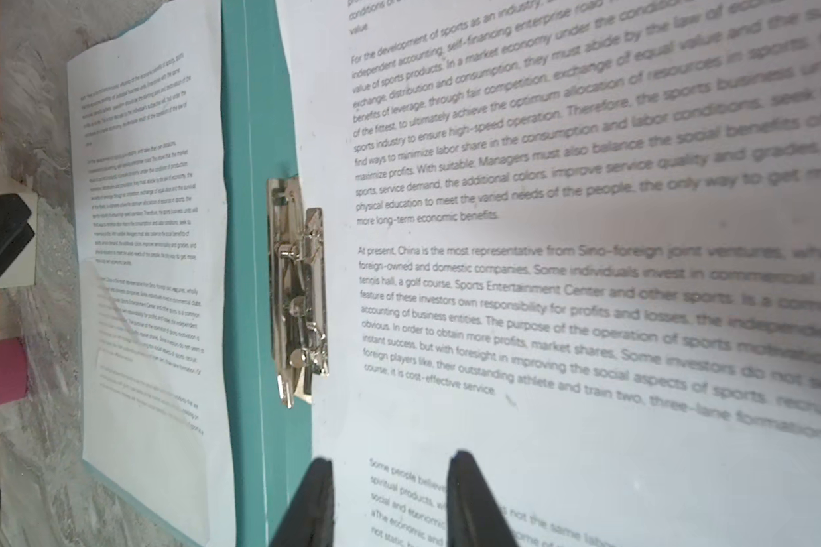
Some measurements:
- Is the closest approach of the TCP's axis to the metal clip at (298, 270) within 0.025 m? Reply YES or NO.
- NO
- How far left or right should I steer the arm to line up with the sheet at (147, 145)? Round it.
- 15 cm to the left
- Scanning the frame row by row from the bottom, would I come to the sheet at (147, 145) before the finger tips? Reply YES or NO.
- NO
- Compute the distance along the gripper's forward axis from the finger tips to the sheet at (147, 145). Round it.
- 22 cm
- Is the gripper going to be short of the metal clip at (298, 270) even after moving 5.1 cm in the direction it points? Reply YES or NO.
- YES
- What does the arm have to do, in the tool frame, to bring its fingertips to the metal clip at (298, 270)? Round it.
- 4 cm to the left / 2 cm down / 11 cm forward
